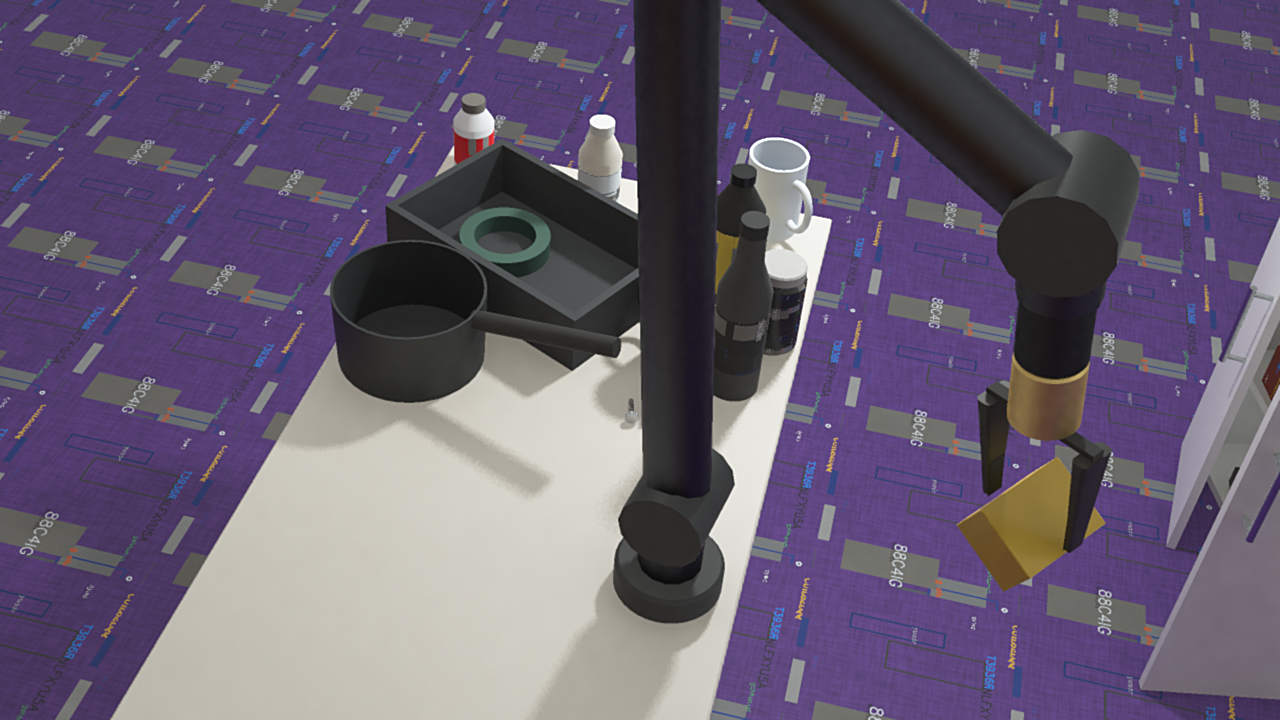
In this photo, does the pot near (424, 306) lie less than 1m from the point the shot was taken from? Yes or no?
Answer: No
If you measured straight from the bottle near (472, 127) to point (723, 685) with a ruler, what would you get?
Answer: 0.87m
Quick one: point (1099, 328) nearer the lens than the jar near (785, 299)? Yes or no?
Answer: No
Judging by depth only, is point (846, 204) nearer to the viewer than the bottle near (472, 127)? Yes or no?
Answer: No
